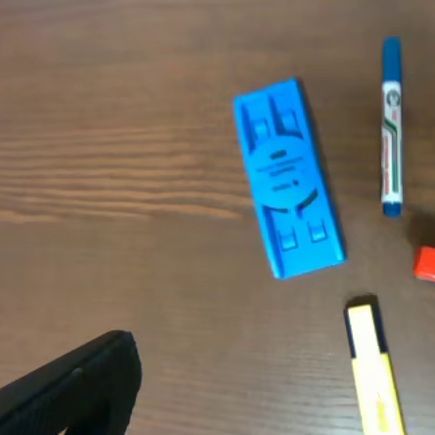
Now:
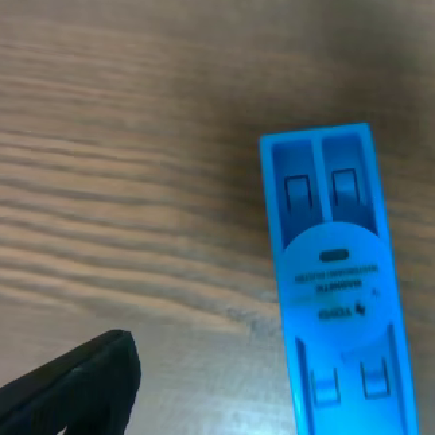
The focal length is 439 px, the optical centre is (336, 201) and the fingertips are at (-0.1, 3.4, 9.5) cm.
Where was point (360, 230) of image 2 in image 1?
[292, 138]
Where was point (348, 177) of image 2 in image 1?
[286, 112]
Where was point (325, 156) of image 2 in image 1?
[270, 103]
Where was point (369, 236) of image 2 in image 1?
[298, 141]
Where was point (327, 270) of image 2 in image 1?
[274, 163]
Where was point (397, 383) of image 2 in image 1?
[328, 228]
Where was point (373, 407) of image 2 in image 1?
[317, 247]
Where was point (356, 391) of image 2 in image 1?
[306, 238]
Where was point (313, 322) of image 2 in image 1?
[269, 194]
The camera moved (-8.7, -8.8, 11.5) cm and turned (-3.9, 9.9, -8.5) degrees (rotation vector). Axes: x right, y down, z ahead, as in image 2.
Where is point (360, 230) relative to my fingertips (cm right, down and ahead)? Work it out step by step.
Match in image 1: (292, 138)
Lens distortion: small
Without the rotation = (292, 138) rotated by (3.9, -9.9, 8.5) degrees = (225, 93)
Disparity in y = 93 - 230 = -137 px
Pixels from centre = 93 - 201 = -108 px
Depth = (focal length * move down - pixels from centre * move ahead) / disparity = (439 * (-8.8) - (-108) * 11.5) / (-137) = (-3863.2 - (-1242)) / (-137) = -2621.2 / (-137) = 19.1 cm
Right of the camera = (x - centre x) * depth / focal length = (360 - 336) * 19.1 / 439 = 1.0 cm
Down from the camera = (y - centre y) * depth / focal length = (230 - 201) * 19.1 / 439 = 1.3 cm
Offset = (right, down, depth) - fingertips = (1.0, 1.3, 19.1) - (-0.1, 3.4, 9.5) = (1.1, -2.1, 9.6) cm
Between the fingers? no
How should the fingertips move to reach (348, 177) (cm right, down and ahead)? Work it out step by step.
Match in image 1: (286, 112)
Lens distortion: small
Without the rotation = (286, 112) rotated by (3.9, -9.9, 8.5) degrees = (222, 64)
Disparity in x = 222 - 348 = -126 px
Pixels from centre = 222 - 336 = -114 px
Depth = (focal length * move right - pixels from centre * move ahead) / disparity = (439 * (-8.7) - (-114) * 11.5) / (-126) = (-3819.3 - (-1311)) / (-126) = -2508.3 / (-126) = 19.9 cm
Right of the camera = (x - centre x) * depth / focal length = (348 - 336) * 19.9 / 439 = 0.5 cm
Down from the camera = (y - centre y) * depth / focal length = (177 - 201) * 19.9 / 439 = -1.1 cm
Offset = (right, down, depth) - fingertips = (0.5, -1.1, 19.9) - (-0.1, 3.4, 9.5) = (0.6, -4.5, 10.4) cm
Between the fingers? no
